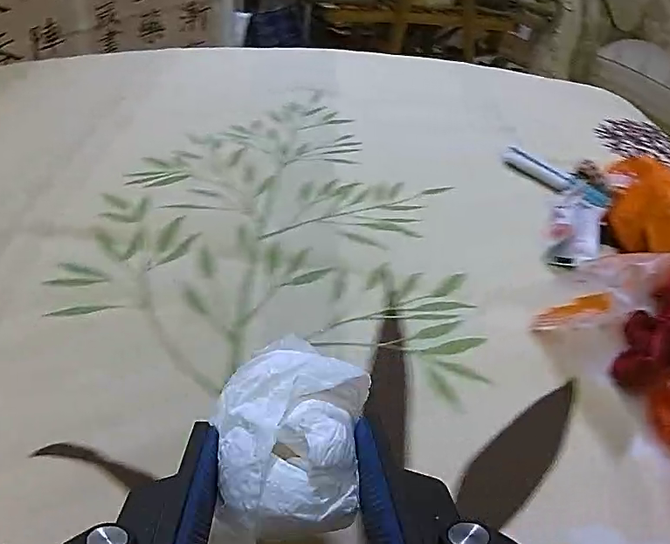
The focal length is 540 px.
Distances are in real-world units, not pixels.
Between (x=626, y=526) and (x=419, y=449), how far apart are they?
3.19 inches

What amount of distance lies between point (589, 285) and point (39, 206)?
0.28 metres

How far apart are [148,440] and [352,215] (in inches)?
6.00

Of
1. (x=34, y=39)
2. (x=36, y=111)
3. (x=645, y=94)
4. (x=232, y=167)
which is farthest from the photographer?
(x=645, y=94)

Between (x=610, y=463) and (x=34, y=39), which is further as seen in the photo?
(x=34, y=39)

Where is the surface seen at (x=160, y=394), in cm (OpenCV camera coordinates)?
(-6.0, 4.2, 17.5)

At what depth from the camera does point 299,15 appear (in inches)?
56.80

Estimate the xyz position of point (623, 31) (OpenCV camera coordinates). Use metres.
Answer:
(1.024, -0.847, 1.549)

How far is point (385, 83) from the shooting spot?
0.42 m

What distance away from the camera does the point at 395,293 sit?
0.741ft

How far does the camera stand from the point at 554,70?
1.57 m

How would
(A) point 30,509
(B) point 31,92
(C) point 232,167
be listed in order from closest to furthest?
(A) point 30,509 < (C) point 232,167 < (B) point 31,92

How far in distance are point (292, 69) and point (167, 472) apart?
36.3 centimetres

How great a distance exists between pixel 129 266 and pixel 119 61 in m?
0.30

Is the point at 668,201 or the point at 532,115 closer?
the point at 668,201

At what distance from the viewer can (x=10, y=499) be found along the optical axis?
0.14m

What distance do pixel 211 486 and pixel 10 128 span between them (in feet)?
1.12

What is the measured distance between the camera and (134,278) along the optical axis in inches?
8.54

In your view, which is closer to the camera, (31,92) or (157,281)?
(157,281)

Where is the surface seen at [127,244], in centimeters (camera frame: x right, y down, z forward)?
(-9.5, -1.3, 23.3)

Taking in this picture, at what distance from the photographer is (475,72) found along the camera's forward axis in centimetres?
47.2

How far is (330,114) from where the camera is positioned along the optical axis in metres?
0.36

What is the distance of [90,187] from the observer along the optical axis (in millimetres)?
269
